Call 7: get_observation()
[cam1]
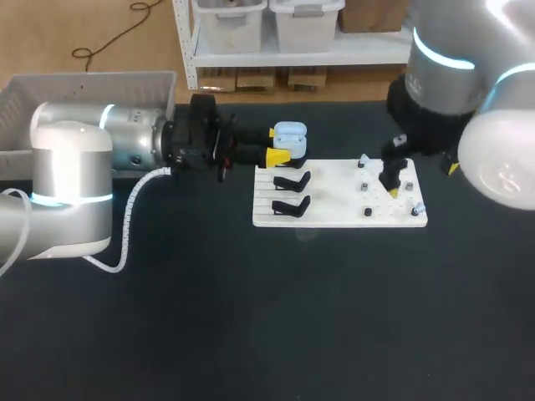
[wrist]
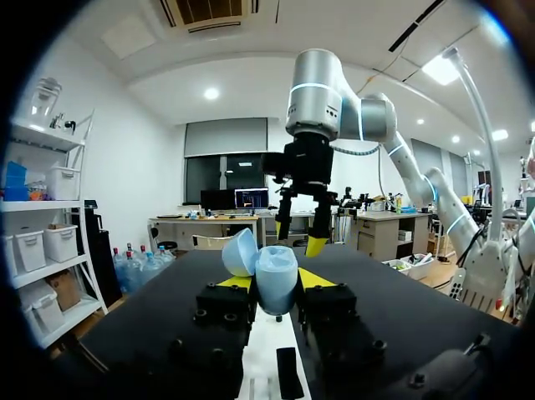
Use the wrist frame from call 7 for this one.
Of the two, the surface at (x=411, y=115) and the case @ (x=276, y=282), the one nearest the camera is the case @ (x=276, y=282).
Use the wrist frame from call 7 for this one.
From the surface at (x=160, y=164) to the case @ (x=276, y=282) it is 3.1m.
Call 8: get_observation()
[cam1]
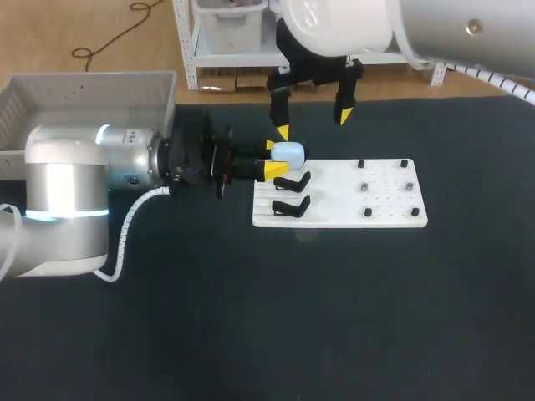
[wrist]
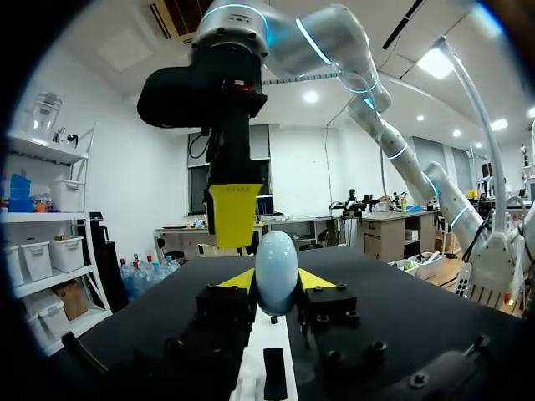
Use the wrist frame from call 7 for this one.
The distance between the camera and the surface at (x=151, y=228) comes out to 2.2m.
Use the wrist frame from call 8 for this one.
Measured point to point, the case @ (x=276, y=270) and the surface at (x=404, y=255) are 2.3m apart.
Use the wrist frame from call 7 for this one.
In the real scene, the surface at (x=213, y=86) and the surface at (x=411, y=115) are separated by 3.3m, point to point.
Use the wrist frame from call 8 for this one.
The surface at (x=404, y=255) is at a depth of 1.7m.
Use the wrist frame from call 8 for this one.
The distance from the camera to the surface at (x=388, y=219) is 1.6m.
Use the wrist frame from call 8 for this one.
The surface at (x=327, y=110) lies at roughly 2.5m from the camera.
